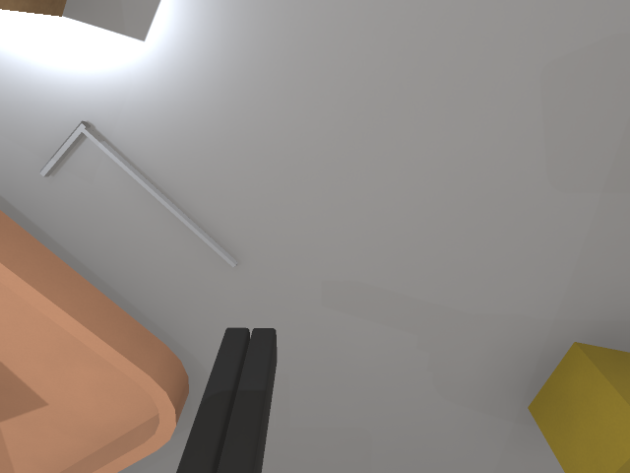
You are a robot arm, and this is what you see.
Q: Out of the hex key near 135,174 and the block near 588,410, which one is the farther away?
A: The block is the more distant one.
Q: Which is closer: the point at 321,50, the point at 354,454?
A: I'd say the point at 321,50.
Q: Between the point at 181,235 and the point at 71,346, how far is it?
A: Close to 0.077 meters.
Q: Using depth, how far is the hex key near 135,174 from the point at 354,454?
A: About 0.175 meters.
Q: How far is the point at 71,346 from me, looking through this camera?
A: Looks like 0.162 meters.
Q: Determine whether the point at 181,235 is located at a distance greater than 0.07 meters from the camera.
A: yes
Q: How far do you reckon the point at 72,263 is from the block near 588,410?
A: Best guess: 0.212 meters.
